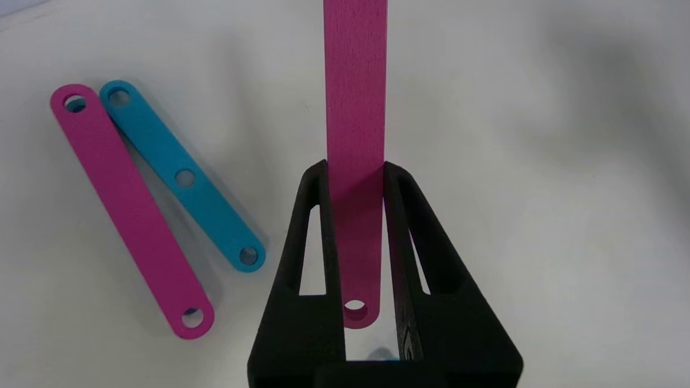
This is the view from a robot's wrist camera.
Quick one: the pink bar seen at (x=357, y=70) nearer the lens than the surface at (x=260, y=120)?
yes
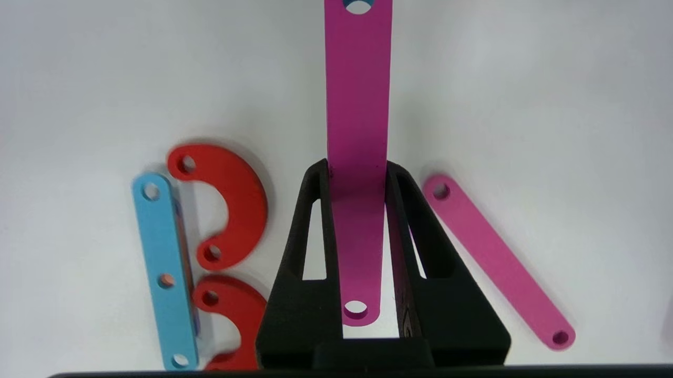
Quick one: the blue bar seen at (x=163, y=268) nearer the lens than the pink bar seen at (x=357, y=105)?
no
